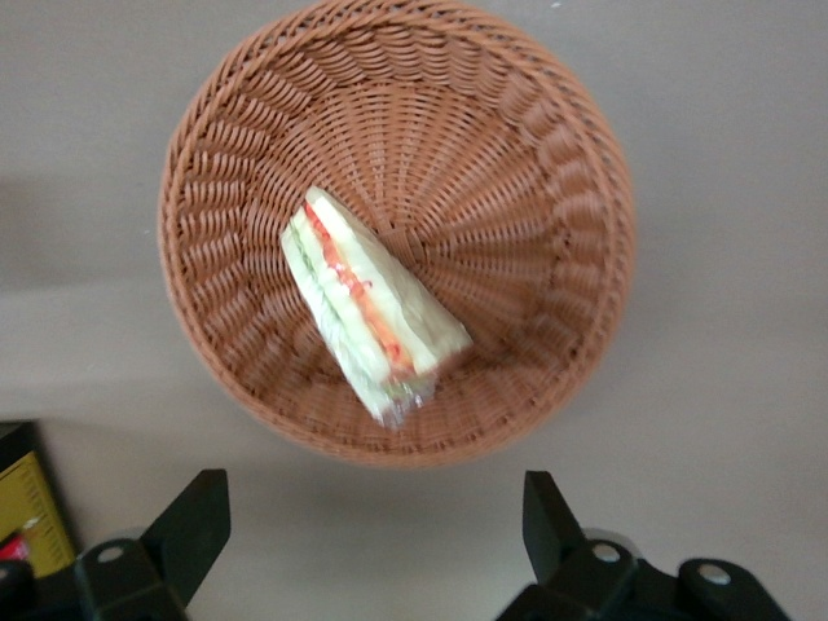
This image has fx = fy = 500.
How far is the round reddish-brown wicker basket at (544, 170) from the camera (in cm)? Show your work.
Real size ≈ 29.1 cm
Opposite edges: (159, 232), (634, 232)
Apparent size = 634 - 159 = 475 px
Distance from the camera = focal length · real size / apparent size = 500 · 29.1 / 475 = 30.6 cm
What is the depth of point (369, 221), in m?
0.35
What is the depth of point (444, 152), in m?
0.33
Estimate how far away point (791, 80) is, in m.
0.31
